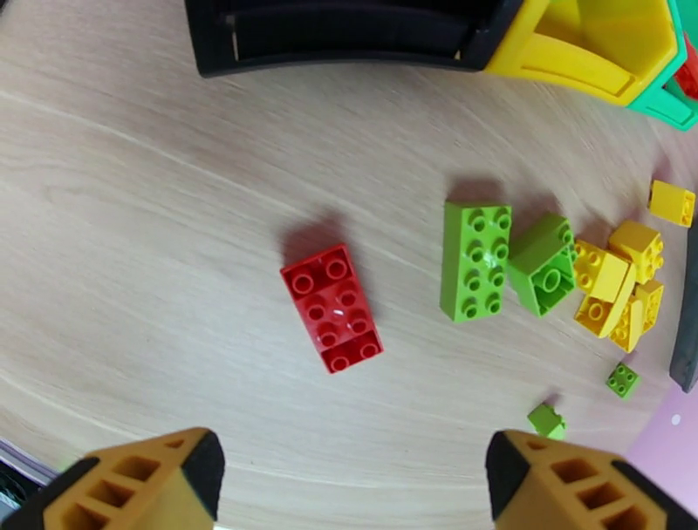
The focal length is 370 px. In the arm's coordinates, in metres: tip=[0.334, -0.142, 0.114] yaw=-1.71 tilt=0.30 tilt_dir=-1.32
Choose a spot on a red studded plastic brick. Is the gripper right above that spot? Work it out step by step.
Red studded plastic brick: at (323, 284)
Where the gripper would land: (303, 310)
Gap right in the image ≈ 0.010 m
Gap up in the image ≈ 0.012 m
Image right, in the arm's axes = (cos(yaw), sin(yaw)) = (cos(-1.71), sin(-1.71)) = (-0.139, -0.990)
Image up, in the arm's axes = (-sin(yaw), cos(yaw)) = (0.990, -0.139)
Move = gap right × image right + gap up × image up = 0.010 × (-0.139, -0.990) + 0.012 × (0.990, -0.139) = (0.010, -0.012) m
Goal = tip + move = (0.334, -0.142) + (0.010, -0.012) = (0.344, -0.154) m
Length of the move = √(0.010² + (-0.012)²) = 0.016 m
Lined up (within 0.02 m)? 0.016 < 0.02, so yes
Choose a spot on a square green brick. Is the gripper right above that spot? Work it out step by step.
Square green brick: at (624, 379)
Where the gripper would land: (303, 310)
Gap right in the image ≈ 0.332 m
Gap up in the image ≈ -0.136 m
Image right, in the arm's axes = (cos(yaw), sin(yaw)) = (cos(-1.71), sin(-1.71)) = (-0.139, -0.990)
Image up, in the arm's axes = (-sin(yaw), cos(yaw)) = (0.990, -0.139)
Move = gap right × image right + gap up × image up = 0.332 × (-0.139, -0.990) + (-0.136) × (0.990, -0.139) = (-0.181, -0.310) m
Goal = tip + move = (0.334, -0.142) + (-0.181, -0.310) = (0.153, -0.452) m
Length of the move = √((-0.181)² + (-0.310)²) = 0.359 m
Lined up (within 0.02 m)? 0.359 ≥ 0.02, so no
